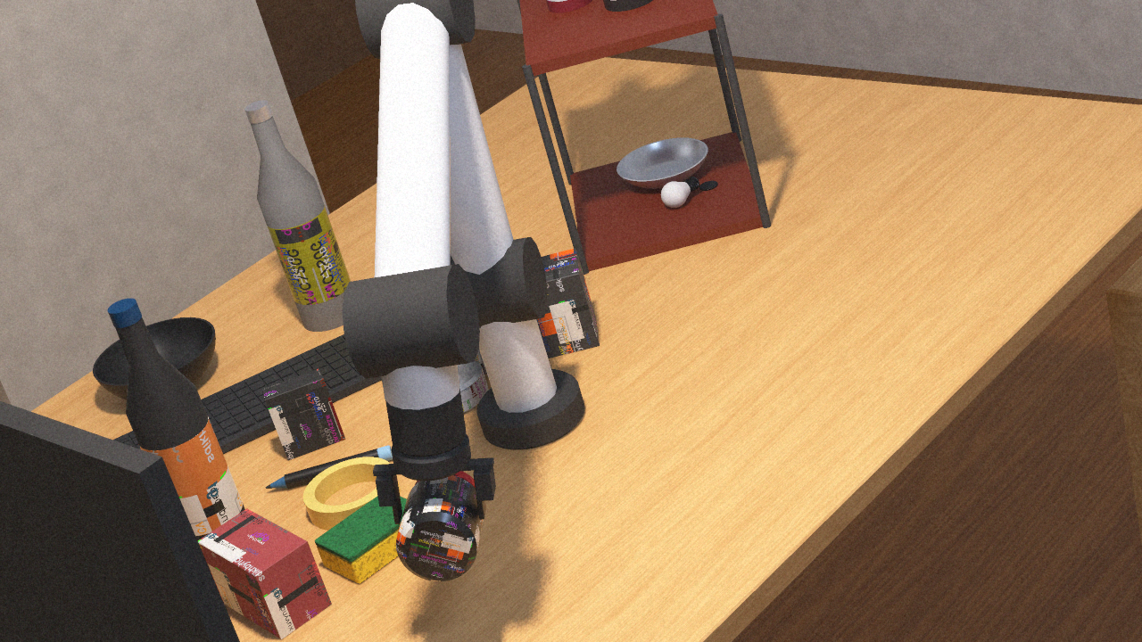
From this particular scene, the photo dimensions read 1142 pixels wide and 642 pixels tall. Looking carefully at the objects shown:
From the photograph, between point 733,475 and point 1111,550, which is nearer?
point 733,475

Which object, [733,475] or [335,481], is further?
[335,481]

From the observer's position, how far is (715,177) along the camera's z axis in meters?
2.57

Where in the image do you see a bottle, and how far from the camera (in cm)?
[174,425], 200.7 cm

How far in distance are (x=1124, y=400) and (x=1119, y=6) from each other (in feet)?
7.07

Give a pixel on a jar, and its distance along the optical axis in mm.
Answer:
[440,528], 1766 mm

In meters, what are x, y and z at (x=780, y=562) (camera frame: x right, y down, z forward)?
(0.196, 0.226, 1.841)

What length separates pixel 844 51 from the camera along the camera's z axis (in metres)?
5.14

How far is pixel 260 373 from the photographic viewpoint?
7.901 feet

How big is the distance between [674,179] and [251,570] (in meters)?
0.89

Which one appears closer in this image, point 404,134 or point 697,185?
point 404,134

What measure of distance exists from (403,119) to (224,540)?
46.9cm

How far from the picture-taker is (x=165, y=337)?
2.52m

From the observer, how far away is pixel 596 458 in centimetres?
207.8

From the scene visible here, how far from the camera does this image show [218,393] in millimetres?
2389

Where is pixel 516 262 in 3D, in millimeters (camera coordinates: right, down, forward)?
(-57, -61, 2044)

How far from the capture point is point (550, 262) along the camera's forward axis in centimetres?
228.3

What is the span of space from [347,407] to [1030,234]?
81.6 centimetres

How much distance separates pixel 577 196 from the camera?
8.615ft
